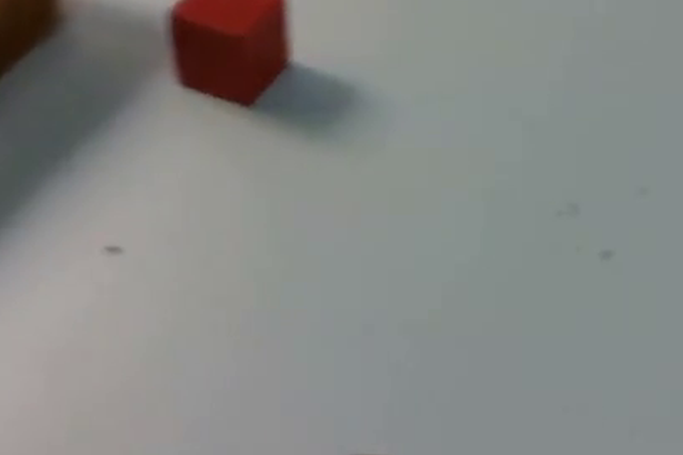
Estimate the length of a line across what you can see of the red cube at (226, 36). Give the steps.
Real span ≈ 7.1 cm
Endpoints: (172, 19), (287, 56)
Apparent span = √((287 − 172)² + (56 − 19)²) = 121 px
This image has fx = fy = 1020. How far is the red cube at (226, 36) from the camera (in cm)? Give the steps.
Depth = focal length × real span ÷ apparent span = 1020 × 7.1 ÷ 121 = 59.9 cm
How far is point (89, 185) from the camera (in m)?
0.553
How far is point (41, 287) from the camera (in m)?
0.504
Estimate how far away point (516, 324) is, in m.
0.493
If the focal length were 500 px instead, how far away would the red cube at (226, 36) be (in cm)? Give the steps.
Depth = focal length × real span ÷ apparent span = 500 × 7.1 ÷ 121 = 29.3 cm
